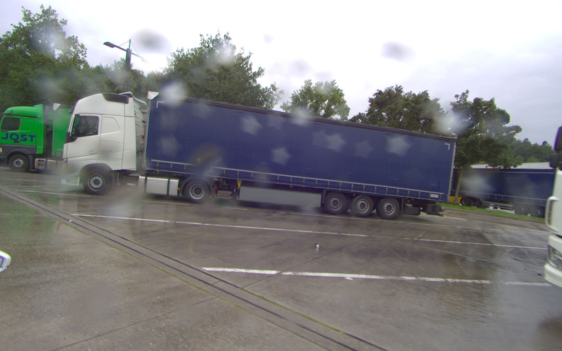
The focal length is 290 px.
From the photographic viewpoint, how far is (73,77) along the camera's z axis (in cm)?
2171

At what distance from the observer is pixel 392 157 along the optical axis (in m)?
13.0

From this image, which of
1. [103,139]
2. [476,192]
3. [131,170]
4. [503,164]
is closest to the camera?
[103,139]

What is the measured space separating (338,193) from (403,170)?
10.7ft

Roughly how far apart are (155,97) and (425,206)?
12755mm

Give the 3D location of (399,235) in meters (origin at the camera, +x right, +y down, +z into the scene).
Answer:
(3.76, 1.61, 9.28)

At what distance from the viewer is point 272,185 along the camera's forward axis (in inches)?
491

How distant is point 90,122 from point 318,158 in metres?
9.00

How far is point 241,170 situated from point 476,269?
8.35 m

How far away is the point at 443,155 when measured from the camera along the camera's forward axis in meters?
13.4

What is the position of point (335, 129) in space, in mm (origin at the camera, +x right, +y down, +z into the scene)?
(2276, -2218, 12431)

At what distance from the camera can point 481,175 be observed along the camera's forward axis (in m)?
28.7

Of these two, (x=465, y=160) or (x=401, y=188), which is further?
(x=465, y=160)

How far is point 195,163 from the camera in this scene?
37.4ft

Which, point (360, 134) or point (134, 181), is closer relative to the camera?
point (134, 181)

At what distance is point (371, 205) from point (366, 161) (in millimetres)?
1882

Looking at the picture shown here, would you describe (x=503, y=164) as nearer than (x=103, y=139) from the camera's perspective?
No

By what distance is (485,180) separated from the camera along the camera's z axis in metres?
28.2

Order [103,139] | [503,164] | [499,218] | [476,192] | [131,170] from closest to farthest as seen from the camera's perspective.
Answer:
[103,139] < [131,170] < [499,218] < [503,164] < [476,192]

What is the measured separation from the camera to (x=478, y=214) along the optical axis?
21701mm

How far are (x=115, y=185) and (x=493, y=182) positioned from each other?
102ft

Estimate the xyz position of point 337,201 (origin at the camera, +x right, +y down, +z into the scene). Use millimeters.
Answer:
(2402, 790, 12655)

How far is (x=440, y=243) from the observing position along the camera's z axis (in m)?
8.72
